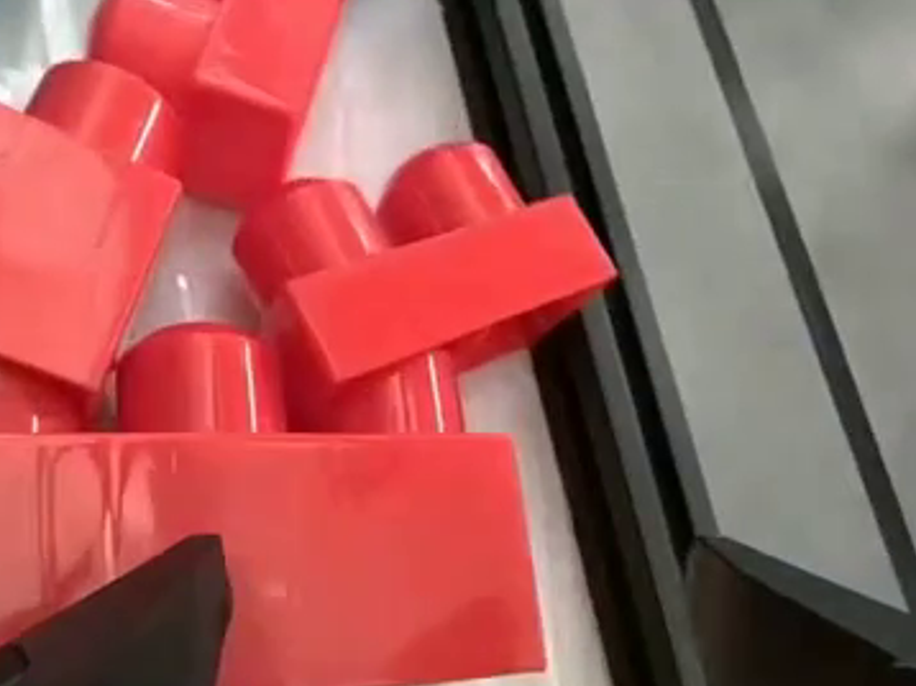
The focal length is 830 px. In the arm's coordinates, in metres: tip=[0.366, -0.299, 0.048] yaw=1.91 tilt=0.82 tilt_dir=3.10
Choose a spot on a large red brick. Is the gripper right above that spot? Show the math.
Large red brick: at (344, 572)
Going straight down, the gripper lands at: (384, 609)
Gap right in the picture ~ -0.007 m
Gap up in the picture ~ 0.005 m
Picture right, in the arm's axes = (cos(yaw), sin(yaw)) = (cos(1.91), sin(1.91)) = (-0.333, 0.943)
Picture up, in the arm's axes = (-sin(yaw), cos(yaw)) = (-0.943, -0.333)
Move = gap right * picture right + gap up * picture up = -0.007 * (-0.333, 0.943) + 0.005 * (-0.943, -0.333) = (-0.002, -0.008) m
New position = tip + move = (0.366, -0.299) + (-0.002, -0.008) = (0.364, -0.307) m
Length of the move = sqrt((-0.002)**2 + (-0.008)**2) = 0.008 m
Lined up (within 0.02 m)? 0.008 < 0.02, so yes
